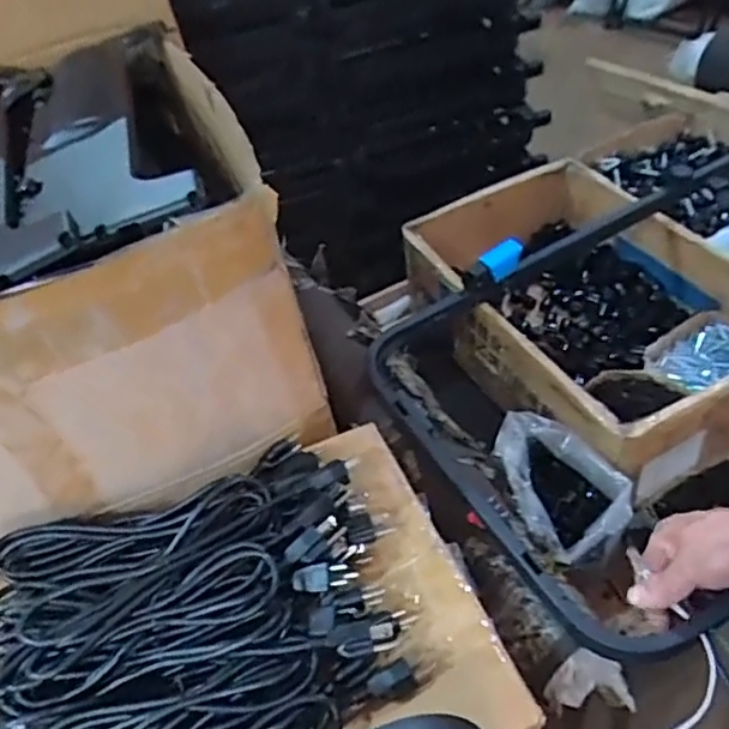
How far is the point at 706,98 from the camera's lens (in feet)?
4.030

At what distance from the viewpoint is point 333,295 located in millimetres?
1050

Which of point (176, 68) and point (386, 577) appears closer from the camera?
point (386, 577)

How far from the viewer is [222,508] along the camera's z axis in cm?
65.1

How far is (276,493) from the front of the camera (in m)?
0.650

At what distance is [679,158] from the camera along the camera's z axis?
1228 mm

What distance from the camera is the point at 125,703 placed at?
563 millimetres

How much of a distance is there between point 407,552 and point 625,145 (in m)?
0.908

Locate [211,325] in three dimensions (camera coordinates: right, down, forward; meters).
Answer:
(-0.139, -0.036, 0.648)

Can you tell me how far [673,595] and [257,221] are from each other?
48.3 cm

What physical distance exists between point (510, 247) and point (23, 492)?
24.53 inches

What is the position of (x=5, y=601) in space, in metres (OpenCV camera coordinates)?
(-0.309, 0.204, 0.613)

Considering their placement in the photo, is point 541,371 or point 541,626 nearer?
point 541,626

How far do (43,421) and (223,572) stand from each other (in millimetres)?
206

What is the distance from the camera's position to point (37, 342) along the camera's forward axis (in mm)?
578

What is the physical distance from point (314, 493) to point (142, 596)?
169 mm

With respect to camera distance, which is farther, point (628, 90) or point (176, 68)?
point (628, 90)

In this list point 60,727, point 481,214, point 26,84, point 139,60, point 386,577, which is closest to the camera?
point 60,727

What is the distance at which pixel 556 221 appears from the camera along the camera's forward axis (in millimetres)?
1271

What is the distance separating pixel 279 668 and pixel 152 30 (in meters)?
0.804

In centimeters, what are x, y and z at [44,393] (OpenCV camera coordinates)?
(-27.3, 2.5, 60.7)

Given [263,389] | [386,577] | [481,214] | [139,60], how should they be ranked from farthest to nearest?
[481,214] → [139,60] → [263,389] → [386,577]

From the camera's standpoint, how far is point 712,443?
2.997 feet
